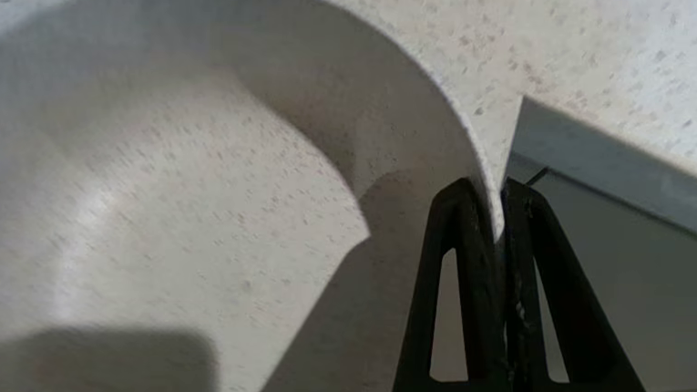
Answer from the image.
Say whether point (311, 369) sits closer to the lens than point (431, 17) does. Yes or no?
Yes.
checking depth order, point (416, 19) or point (372, 189) nearer the camera?
Point (372, 189).
For this image, determine the depth of point (622, 63).
20.9 cm.
